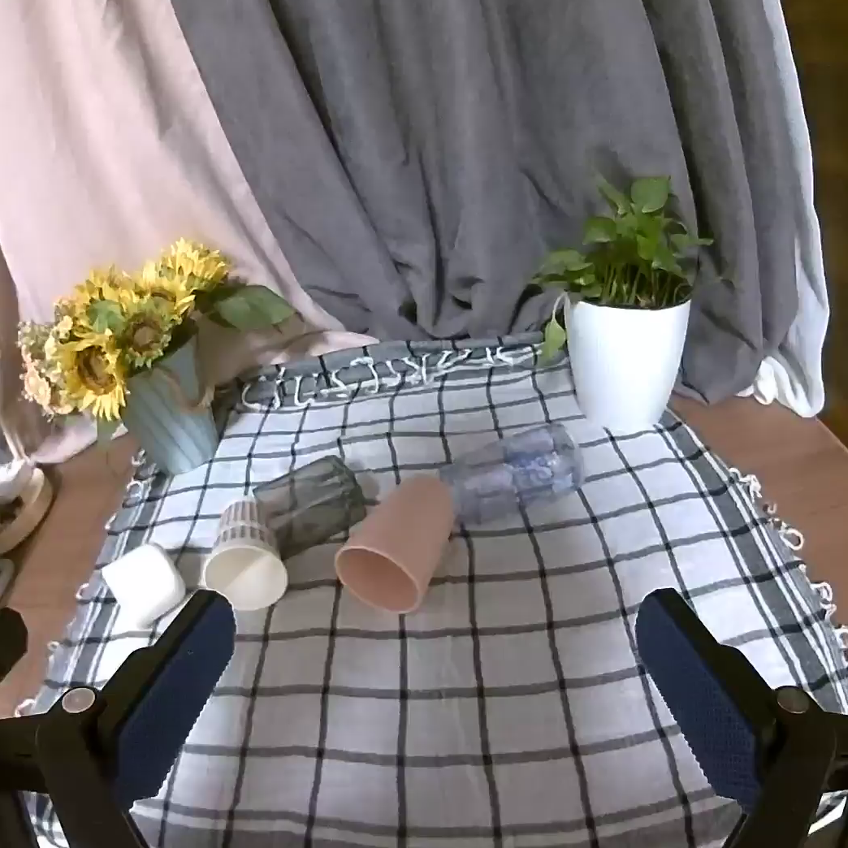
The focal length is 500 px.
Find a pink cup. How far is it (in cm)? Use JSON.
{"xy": [420, 514], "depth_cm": 39.7}
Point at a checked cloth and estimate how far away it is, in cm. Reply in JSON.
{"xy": [483, 748], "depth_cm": 28.9}
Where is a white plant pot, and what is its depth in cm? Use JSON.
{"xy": [623, 352], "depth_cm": 46.6}
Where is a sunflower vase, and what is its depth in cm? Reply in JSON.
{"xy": [163, 415], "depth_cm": 52.8}
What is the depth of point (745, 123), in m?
0.36
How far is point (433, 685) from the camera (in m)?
0.33
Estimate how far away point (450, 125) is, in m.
0.46
